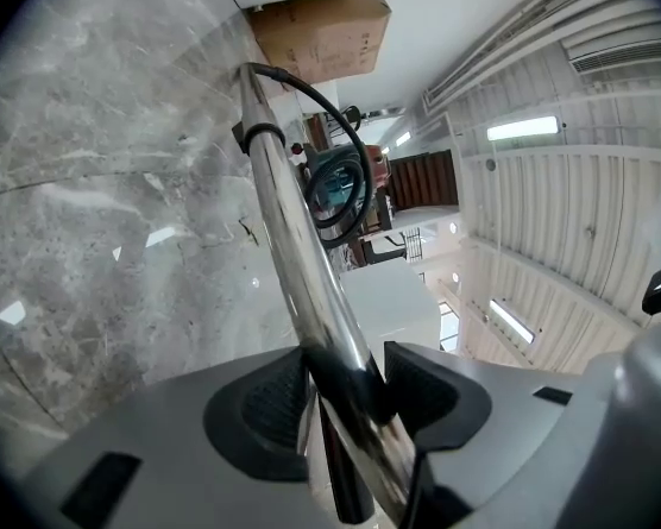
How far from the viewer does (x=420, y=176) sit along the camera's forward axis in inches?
151.58

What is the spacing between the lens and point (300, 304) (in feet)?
0.321

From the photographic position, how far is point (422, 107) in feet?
9.877

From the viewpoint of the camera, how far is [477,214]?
9.913 feet

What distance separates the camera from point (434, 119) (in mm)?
2786

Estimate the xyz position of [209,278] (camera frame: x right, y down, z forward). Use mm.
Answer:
(-128, 16, 174)

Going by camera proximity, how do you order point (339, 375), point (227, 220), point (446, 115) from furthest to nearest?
point (446, 115)
point (227, 220)
point (339, 375)

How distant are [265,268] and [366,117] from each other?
4988 millimetres

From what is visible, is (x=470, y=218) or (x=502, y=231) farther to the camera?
(x=470, y=218)

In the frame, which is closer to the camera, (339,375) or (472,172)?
(339,375)

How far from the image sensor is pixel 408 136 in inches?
167.32

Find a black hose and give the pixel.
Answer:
(365, 167)

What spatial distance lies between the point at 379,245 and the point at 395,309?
9.736 feet

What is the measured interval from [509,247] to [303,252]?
12.835 feet

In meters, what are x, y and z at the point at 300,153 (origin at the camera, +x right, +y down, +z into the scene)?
(-0.158, -0.548, 0.807)

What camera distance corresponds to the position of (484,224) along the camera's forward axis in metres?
2.899

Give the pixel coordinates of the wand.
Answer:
(312, 285)

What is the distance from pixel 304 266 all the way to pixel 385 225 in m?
2.975

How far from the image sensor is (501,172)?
6.642 feet
